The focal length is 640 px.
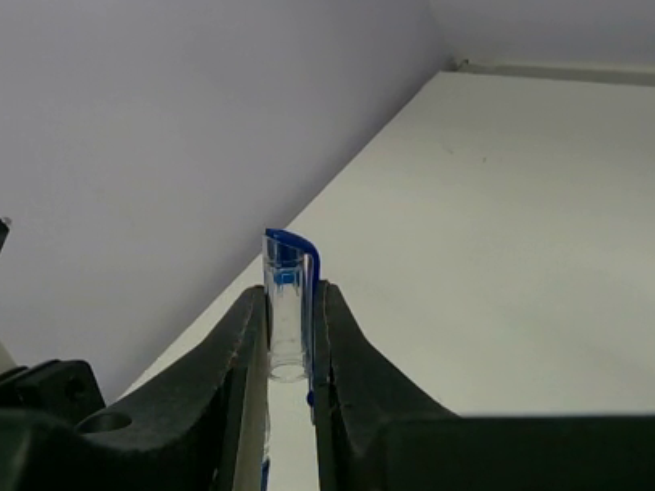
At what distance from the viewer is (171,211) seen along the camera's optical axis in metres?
0.697

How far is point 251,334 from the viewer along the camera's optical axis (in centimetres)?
11.3

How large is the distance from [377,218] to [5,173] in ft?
1.220

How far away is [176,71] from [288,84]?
0.456 ft

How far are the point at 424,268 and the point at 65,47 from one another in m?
0.397

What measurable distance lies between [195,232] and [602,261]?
42.7 centimetres

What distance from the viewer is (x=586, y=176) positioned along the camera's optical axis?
0.577 metres

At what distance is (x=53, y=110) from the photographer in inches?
23.57

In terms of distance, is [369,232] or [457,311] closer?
[457,311]

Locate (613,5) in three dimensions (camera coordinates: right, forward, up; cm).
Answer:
(28.9, 63.4, 24.2)

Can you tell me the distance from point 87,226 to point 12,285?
0.092m

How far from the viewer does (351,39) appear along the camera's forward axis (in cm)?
77.0

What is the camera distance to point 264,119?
731 millimetres

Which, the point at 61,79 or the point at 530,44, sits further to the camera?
the point at 530,44

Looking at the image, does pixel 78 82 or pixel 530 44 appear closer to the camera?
pixel 78 82

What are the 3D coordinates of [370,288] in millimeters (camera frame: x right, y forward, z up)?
(41, 611, -41)

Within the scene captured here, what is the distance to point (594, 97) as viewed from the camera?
2.130 feet

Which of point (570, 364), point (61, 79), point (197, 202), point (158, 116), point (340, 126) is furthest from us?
point (340, 126)

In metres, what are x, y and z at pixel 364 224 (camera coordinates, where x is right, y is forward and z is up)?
(0.039, 0.685, 0.023)

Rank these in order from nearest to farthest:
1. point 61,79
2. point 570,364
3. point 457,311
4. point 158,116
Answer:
point 570,364 < point 457,311 < point 61,79 < point 158,116

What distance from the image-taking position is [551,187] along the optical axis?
588mm

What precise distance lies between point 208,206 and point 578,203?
0.390 metres

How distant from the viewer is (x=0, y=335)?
0.629 metres
